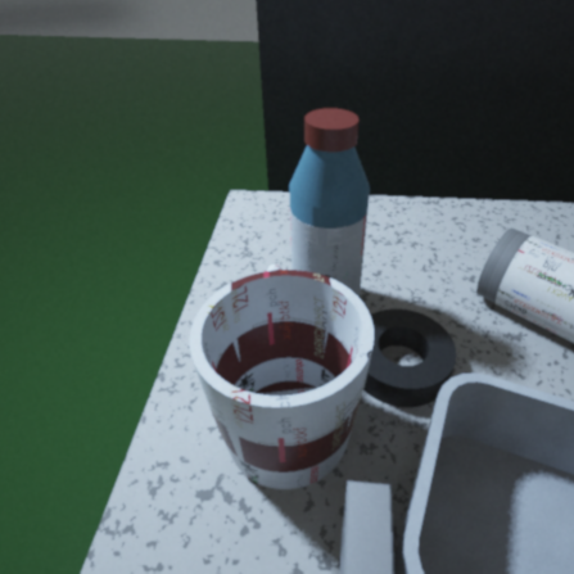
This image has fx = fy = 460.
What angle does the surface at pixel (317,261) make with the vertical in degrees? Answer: 0 deg.
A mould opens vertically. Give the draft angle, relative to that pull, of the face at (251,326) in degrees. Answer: 4 deg.
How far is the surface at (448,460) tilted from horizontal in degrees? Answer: 0 deg.
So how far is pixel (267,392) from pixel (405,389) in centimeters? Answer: 8cm.
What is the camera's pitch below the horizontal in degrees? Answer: 42 deg.
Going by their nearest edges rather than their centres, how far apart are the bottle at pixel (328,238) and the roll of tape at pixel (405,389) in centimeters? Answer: 2cm.
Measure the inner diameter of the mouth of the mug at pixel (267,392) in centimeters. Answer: 7cm.
